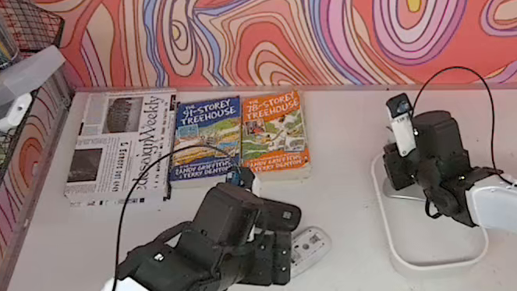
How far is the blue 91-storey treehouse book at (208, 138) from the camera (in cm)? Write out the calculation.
Actual size ~ 13.0 cm
Edge pixels: (175, 138), (242, 138)
Size in the image = 242 - 175 = 67 px
Focal length ~ 570 px
Depth = focal length * actual size / size in the image = 570 * 13.0 / 67 = 110.6 cm
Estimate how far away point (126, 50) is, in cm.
118.3
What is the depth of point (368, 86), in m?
1.26
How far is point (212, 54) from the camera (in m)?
1.20
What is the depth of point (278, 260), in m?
0.73
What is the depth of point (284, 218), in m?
1.00
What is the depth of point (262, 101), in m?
1.17
